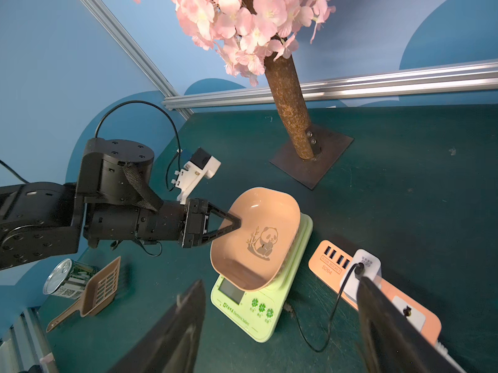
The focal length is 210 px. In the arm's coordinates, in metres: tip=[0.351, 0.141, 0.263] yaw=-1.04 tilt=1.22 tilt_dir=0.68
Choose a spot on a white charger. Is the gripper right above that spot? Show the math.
White charger: at (373, 269)
Spot straight below the gripper: (354, 347)
Offset right in the image ~ 0.044 m
Offset up in the image ~ 0.059 m
Image right, in the arm's axes = (cos(yaw), sin(yaw)) = (cos(-1.04), sin(-1.04)) = (0.506, -0.862)
Image up, in the arm's axes = (-sin(yaw), cos(yaw)) = (0.862, 0.506)
Move = offset right * image right + offset up * image up = 0.044 * (0.506, -0.862) + 0.059 * (0.862, 0.506) = (0.073, -0.008) m
Target = tip + move = (0.351, 0.141) + (0.073, -0.008) = (0.424, 0.133) m
Length of the move = sqrt(0.073**2 + (-0.008)**2) = 0.073 m
Lined up (within 0.02 m)? 0.073 >= 0.02, so no
